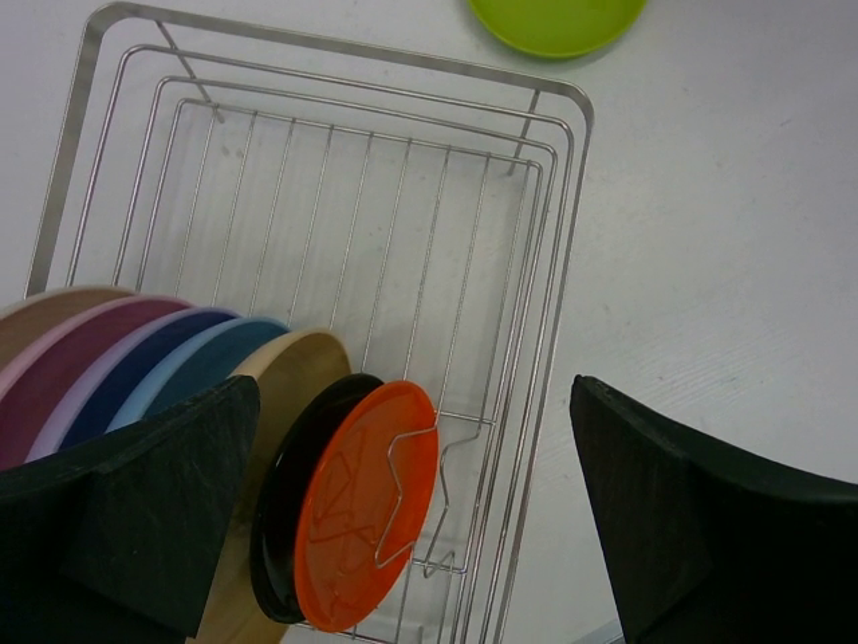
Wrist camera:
Measured from the gripper's fingertips, the farther of the lime green plate at x=543, y=27 and the tan plate at x=299, y=362 is the lime green plate.
Measured from the gripper's fingertips, the farther of the black plate at x=302, y=448 and the orange plate at x=353, y=495 is the orange plate.
Distance to the camera of the dish rack at x=382, y=195, compared with the black plate at x=302, y=448: farther.
Decreasing the gripper's distance from the dish rack at x=382, y=195 requires a lateral move to the left.
